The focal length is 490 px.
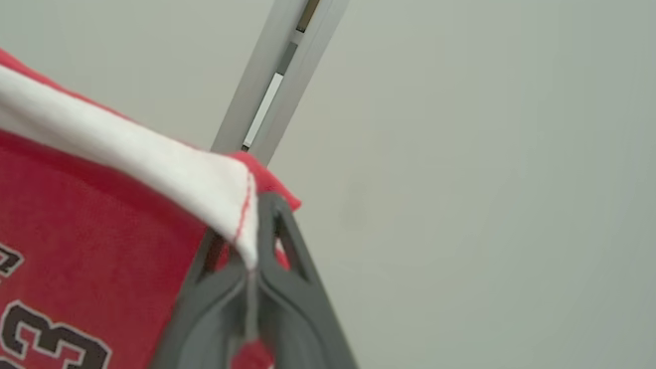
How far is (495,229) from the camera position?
570mm

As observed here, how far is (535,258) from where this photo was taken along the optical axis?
1.871ft

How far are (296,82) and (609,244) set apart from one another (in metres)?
0.36

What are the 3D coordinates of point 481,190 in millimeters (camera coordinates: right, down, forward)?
(160, 6, 562)

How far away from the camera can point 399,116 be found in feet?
1.81

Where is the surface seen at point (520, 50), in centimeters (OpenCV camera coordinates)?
(18.9, -13.5, 52.6)

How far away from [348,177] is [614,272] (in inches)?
11.23

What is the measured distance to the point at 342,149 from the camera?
1.855 ft

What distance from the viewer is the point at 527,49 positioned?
52.5 centimetres

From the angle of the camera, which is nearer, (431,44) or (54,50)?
(431,44)

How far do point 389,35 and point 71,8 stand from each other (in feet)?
1.42

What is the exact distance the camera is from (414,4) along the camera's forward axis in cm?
52.5

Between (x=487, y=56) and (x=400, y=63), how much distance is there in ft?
0.28

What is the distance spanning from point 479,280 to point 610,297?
12.6cm

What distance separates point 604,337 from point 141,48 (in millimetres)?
636

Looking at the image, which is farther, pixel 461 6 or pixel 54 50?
pixel 54 50

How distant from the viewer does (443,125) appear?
0.55 m

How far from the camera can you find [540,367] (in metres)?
0.60

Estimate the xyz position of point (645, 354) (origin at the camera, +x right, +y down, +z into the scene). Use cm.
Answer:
(32.7, 17.7, 57.5)

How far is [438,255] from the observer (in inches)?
23.28

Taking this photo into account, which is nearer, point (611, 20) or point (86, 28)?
point (611, 20)
